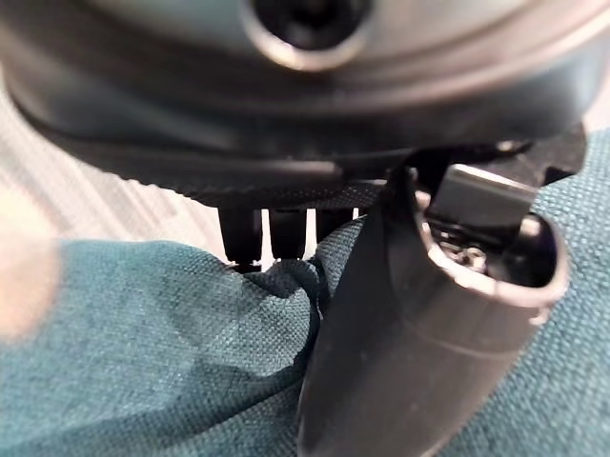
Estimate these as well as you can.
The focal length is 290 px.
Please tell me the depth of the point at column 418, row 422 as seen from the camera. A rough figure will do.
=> 3 inches
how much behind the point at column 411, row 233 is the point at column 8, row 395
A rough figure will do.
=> 1 inch
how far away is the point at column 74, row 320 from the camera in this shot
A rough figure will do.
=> 4 inches
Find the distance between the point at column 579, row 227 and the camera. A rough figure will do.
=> 3 inches
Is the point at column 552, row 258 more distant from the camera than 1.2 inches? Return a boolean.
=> true
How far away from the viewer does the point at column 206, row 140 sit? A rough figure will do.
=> 2 inches
